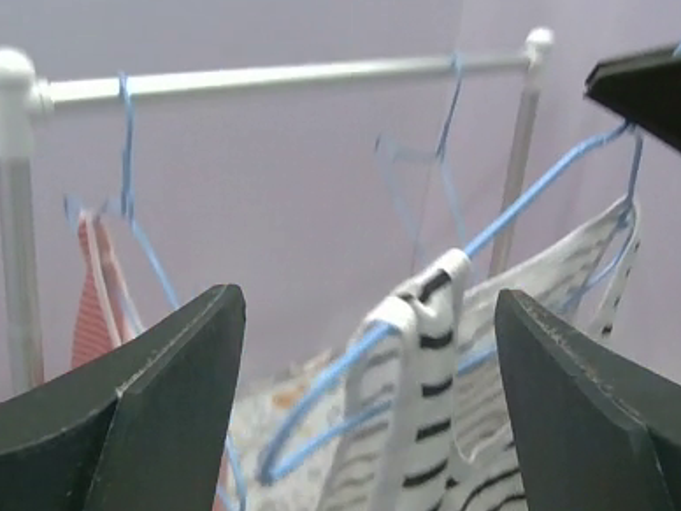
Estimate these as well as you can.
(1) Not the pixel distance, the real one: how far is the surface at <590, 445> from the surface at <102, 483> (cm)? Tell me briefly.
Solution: Looks like 5.7 centimetres.
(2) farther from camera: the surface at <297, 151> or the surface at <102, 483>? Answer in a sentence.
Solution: The surface at <297, 151> is farther.
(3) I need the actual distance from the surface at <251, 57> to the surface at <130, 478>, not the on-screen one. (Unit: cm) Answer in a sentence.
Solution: I'd say 77.6 centimetres.
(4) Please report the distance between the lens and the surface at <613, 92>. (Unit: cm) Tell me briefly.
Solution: Looks like 27.8 centimetres.
